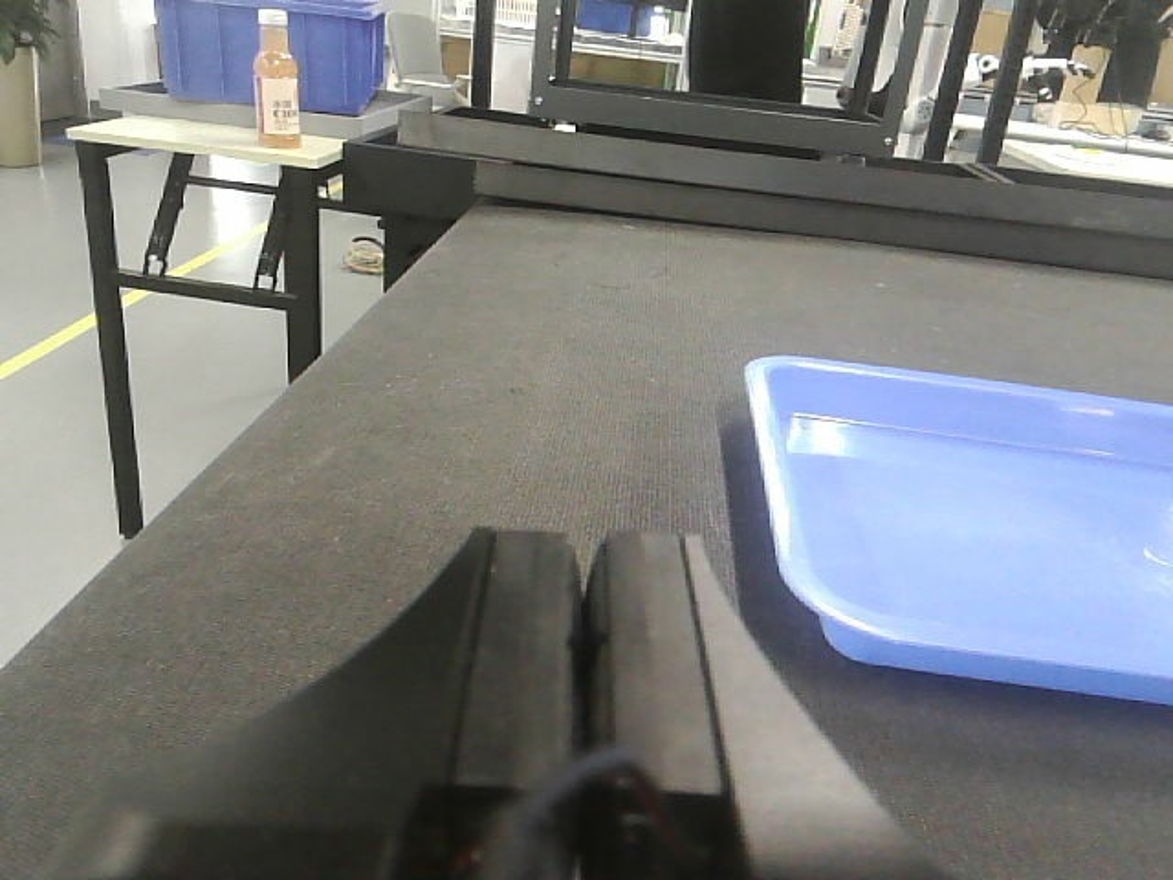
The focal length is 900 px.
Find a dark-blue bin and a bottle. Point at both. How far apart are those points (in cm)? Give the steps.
Dark-blue bin: pixel (222, 46), depth ≈ 138.7 cm
Bottle: pixel (277, 79), depth ≈ 127.6 cm
Difference across the image ≈ 14.8 cm
Depth difference = 138.7 - 127.6 = 11.1 cm
Straight-line distance = √(difference across the image² + depth difference²) = √(14.8² + 11.1²) = 18.5 cm
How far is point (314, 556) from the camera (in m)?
0.374
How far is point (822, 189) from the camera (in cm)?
95.8
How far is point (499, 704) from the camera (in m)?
0.077
